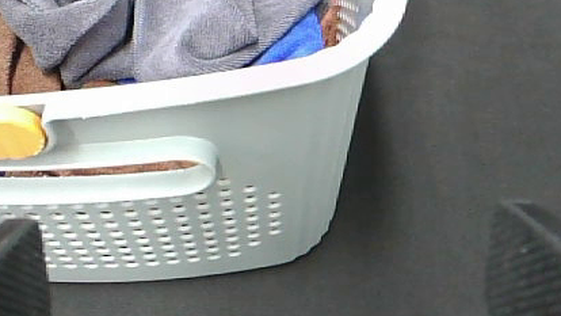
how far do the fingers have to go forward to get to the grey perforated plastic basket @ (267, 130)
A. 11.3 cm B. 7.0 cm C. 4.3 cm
A. 11.3 cm
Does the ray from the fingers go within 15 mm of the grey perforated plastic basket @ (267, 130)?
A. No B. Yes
A. No
